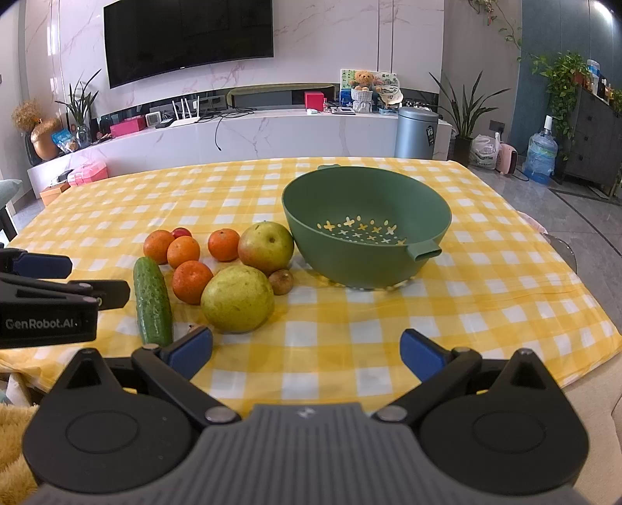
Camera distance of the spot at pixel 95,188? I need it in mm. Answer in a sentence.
Its depth is about 607 mm.
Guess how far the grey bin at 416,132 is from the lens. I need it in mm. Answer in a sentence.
It's about 1476 mm away.
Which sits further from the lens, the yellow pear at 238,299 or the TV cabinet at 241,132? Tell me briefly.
the TV cabinet
